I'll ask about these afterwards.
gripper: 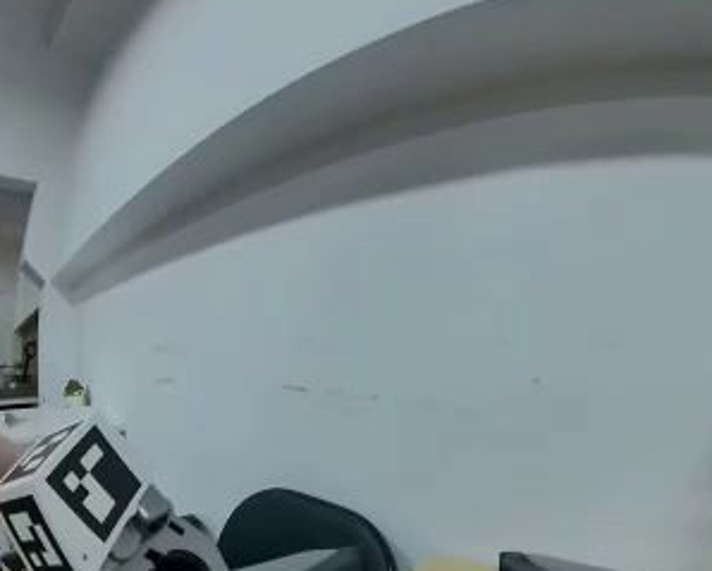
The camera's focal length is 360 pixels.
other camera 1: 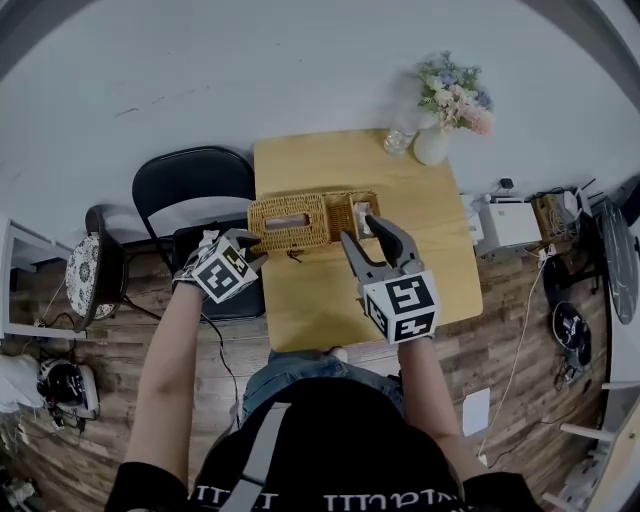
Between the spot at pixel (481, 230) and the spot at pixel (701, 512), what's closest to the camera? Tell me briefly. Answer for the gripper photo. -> The spot at pixel (701, 512) sits closer.
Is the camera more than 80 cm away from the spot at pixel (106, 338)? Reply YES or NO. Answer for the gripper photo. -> YES.
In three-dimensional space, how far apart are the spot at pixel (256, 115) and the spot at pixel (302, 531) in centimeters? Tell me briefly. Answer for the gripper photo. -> Just about 75.2 cm.
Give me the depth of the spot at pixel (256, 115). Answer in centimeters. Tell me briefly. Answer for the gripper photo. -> 68.5 cm, roughly.
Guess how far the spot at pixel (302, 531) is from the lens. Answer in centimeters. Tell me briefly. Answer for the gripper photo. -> Roughly 53.5 cm.
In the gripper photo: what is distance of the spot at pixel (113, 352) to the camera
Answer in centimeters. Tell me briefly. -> It's about 147.9 cm away.
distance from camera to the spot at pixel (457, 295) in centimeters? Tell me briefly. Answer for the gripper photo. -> Its depth is about 51.2 cm.
